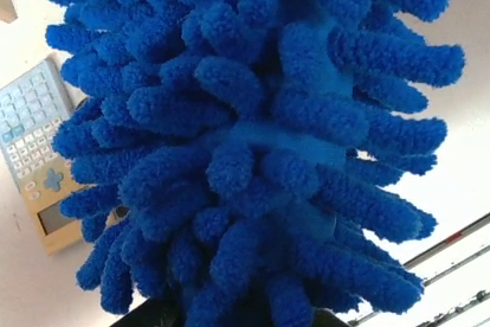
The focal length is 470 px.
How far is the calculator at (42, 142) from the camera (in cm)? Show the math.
Actual size ≈ 15.7 cm
Opposite edges: (17, 79), (80, 237)
Size in the image = √((80 - 17)² + (237 - 79)²) = 170 px
Depth = focal length · actual size / size in the image = 470 · 15.7 / 170 = 43.4 cm
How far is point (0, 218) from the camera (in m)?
0.451
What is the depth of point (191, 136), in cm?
9.9
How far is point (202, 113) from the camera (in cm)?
9.4
